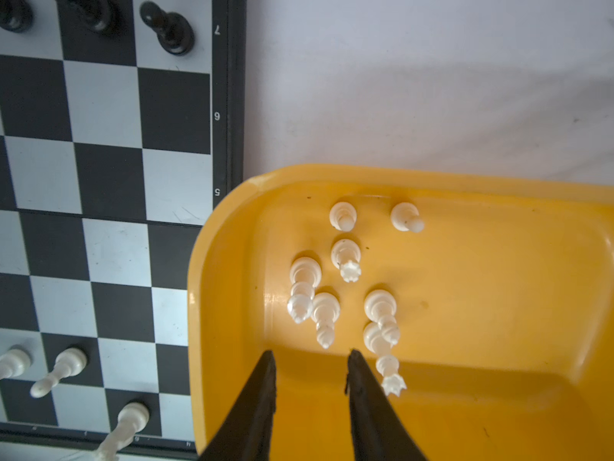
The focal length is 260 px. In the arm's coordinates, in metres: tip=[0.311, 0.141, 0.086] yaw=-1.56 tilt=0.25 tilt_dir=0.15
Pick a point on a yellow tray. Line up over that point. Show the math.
Yellow tray: pixel (537, 284)
Spot straight below the gripper: (308, 316)
Gap right in the image ≈ 0.142 m
Gap up in the image ≈ -0.003 m
Image right, in the arm's axes = (cos(yaw), sin(yaw)) = (cos(-1.56), sin(-1.56)) = (0.011, -1.000)
Image up, in the arm's axes = (-sin(yaw), cos(yaw)) = (1.000, 0.011)
Move = gap right × image right + gap up × image up = 0.142 × (0.011, -1.000) + (-0.003) × (1.000, 0.011) = (-0.001, -0.142) m
New position = tip + move = (0.311, 0.141) + (-0.001, -0.142) = (0.310, -0.001) m
Length of the move = √((-0.001)² + (-0.142)²) = 0.142 m
Lined up to begin with (within 0.02 m)? 0.142 ≥ 0.02, so no
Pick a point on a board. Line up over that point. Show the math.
Board: pixel (97, 125)
Spot straight below the gripper: (308, 316)
Gap right in the image ≈ -0.107 m
Gap up in the image ≈ 0.085 m
Image right, in the arm's axes = (cos(yaw), sin(yaw)) = (cos(-1.56), sin(-1.56)) = (0.011, -1.000)
Image up, in the arm's axes = (-sin(yaw), cos(yaw)) = (1.000, 0.011)
Move = gap right × image right + gap up × image up = -0.107 × (0.011, -1.000) + 0.085 × (1.000, 0.011) = (0.084, 0.108) m
New position = tip + move = (0.311, 0.141) + (0.084, 0.108) = (0.395, 0.249) m
Length of the move = √(0.084² + 0.108²) = 0.137 m
Lined up to begin with (within 0.02 m)? 0.137 ≥ 0.02, so no
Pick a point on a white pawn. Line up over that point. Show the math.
White pawn: pixel (71, 360)
Spot straight below the gripper: (308, 316)
Gap right in the image ≈ -0.143 m
Gap up in the image ≈ -0.041 m
Image right, in the arm's axes = (cos(yaw), sin(yaw)) = (cos(-1.56), sin(-1.56)) = (0.011, -1.000)
Image up, in the arm's axes = (-sin(yaw), cos(yaw)) = (1.000, 0.011)
Move = gap right × image right + gap up × image up = -0.143 × (0.011, -1.000) + (-0.041) × (1.000, 0.011) = (-0.043, 0.143) m
New position = tip + move = (0.311, 0.141) + (-0.043, 0.143) = (0.268, 0.284) m
Length of the move = √((-0.043)² + 0.143²) = 0.149 m
Lined up to begin with (within 0.02 m)? 0.149 ≥ 0.02, so no
